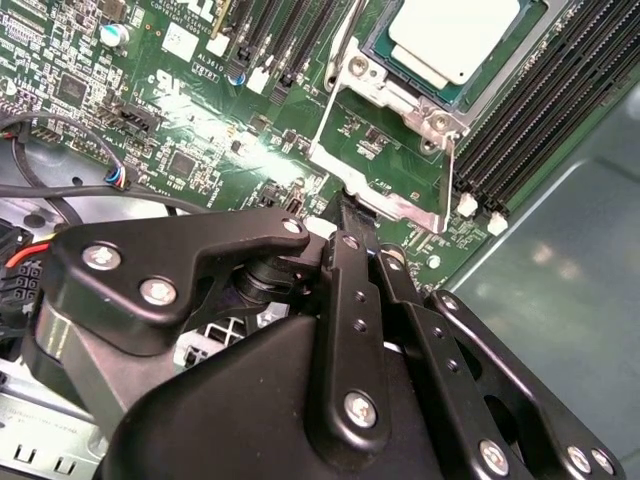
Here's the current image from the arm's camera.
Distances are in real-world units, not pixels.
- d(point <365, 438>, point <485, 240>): 18.6 cm
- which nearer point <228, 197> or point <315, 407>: point <315, 407>
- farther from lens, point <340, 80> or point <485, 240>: point <485, 240>
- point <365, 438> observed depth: 6.1 cm
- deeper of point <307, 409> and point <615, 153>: point <615, 153>
